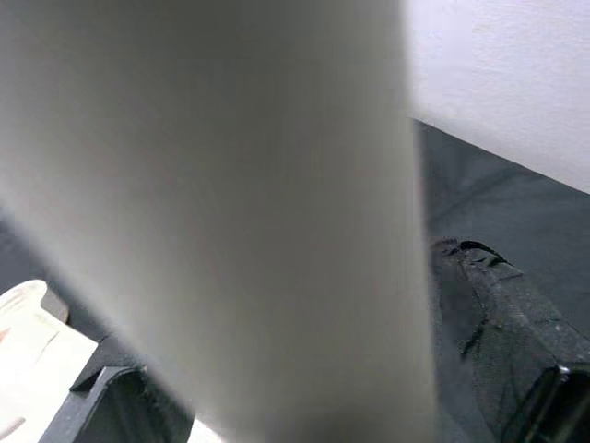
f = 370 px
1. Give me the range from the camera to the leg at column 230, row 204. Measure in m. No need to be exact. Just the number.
0.05
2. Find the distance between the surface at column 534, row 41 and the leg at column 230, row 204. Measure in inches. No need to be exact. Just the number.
14
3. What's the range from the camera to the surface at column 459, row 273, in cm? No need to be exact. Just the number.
8
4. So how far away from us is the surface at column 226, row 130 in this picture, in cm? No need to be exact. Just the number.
4
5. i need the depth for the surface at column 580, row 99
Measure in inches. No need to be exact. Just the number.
11
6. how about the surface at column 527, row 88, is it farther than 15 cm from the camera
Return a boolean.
true
